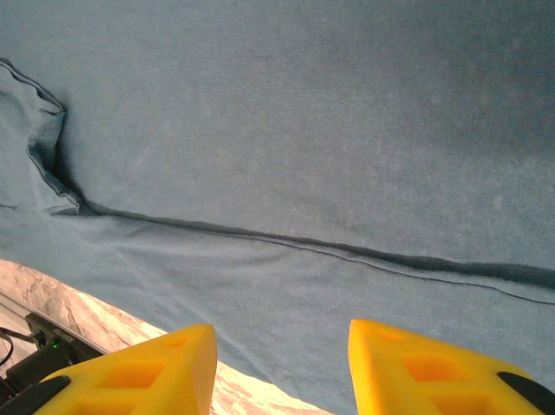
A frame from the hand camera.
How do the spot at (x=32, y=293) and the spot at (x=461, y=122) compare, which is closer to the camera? The spot at (x=461, y=122).
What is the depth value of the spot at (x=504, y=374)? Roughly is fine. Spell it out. Sixty-two millimetres.
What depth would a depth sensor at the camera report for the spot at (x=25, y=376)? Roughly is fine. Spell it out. Four hundred seven millimetres.
